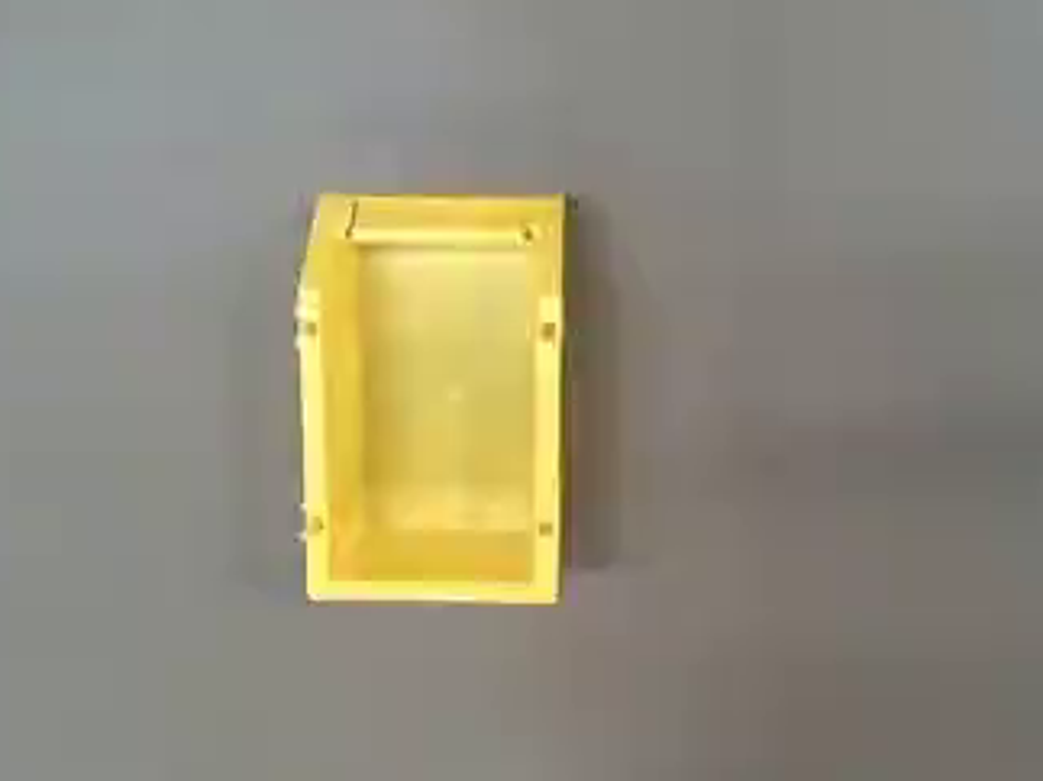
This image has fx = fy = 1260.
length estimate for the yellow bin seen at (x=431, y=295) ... 18.3 centimeters
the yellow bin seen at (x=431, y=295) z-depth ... 61.1 centimeters
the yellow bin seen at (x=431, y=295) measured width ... 11.4 centimeters
